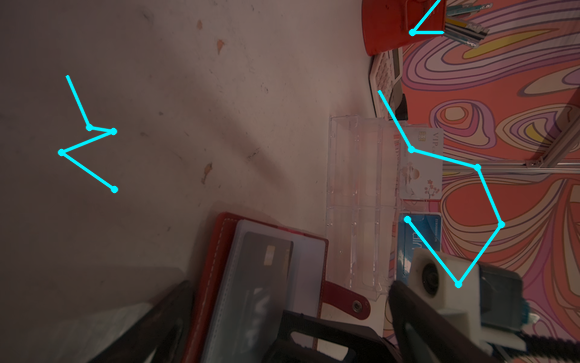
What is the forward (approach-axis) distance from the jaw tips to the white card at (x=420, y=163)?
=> 0.186 meters.
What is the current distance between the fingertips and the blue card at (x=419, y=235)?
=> 0.246 meters.
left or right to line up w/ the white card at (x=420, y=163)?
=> Right.
